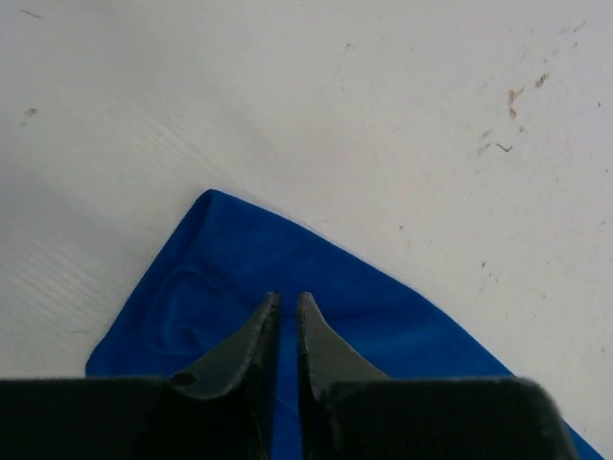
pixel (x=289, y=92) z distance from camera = 234 mm.
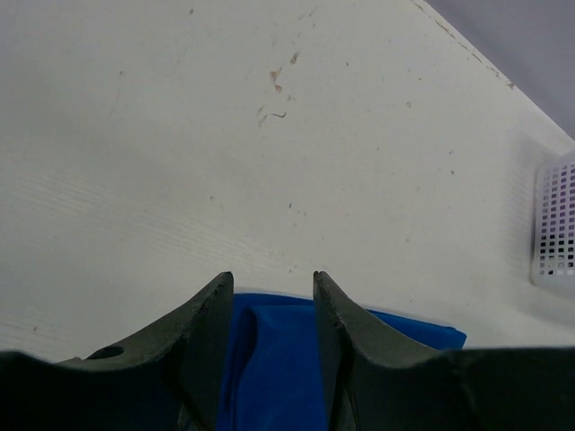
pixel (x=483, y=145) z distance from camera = 497 mm.
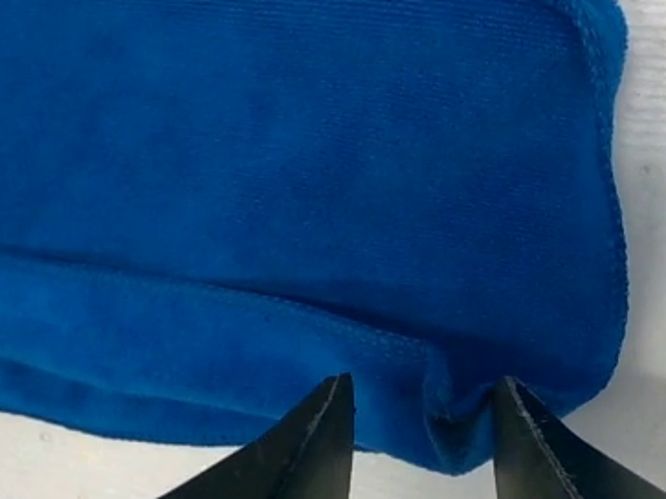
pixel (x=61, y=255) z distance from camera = 229 mm.
